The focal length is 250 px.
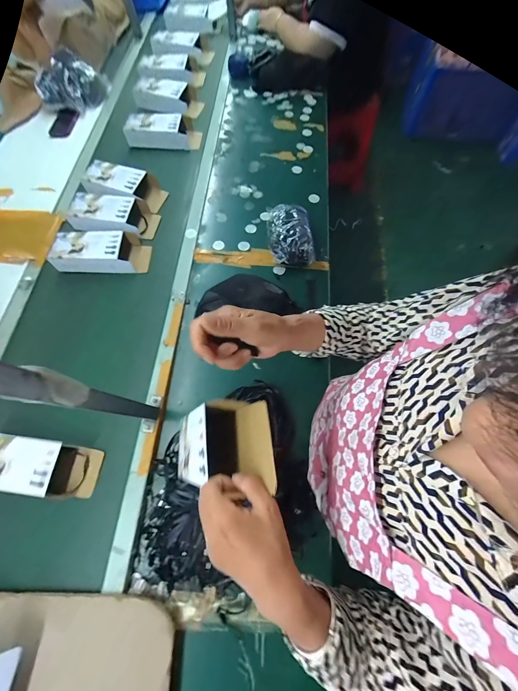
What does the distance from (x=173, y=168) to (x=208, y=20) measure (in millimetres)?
822

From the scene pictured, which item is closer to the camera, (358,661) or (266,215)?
(358,661)

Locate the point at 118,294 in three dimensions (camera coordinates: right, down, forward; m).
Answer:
(-0.389, -0.142, 0.698)

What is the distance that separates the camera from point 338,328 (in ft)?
1.13

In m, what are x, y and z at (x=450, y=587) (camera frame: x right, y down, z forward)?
(0.144, 0.182, 0.190)

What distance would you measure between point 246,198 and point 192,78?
0.63 m

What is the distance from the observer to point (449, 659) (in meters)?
0.19

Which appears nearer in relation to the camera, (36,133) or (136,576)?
(136,576)

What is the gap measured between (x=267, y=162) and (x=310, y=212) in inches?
9.16

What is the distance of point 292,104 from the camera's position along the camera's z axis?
0.96 m

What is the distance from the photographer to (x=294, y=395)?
0.61m

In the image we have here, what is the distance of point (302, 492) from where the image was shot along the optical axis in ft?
1.79

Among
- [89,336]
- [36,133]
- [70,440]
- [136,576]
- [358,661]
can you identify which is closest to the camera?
[358,661]

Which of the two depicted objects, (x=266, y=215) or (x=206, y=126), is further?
(x=206, y=126)

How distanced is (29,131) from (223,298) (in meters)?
1.12

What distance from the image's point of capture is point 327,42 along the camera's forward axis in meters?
0.92

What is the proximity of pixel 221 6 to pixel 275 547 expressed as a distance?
1.81 meters

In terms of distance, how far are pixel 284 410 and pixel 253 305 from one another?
0.865 feet

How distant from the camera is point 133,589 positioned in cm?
49.2

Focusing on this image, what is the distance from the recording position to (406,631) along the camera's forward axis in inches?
9.68

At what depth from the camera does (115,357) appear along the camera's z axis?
25.56 inches

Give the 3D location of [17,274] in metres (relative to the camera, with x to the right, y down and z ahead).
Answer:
(-0.698, -0.204, 0.731)

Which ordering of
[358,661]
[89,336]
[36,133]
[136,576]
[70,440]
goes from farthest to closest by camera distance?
[36,133], [70,440], [89,336], [136,576], [358,661]
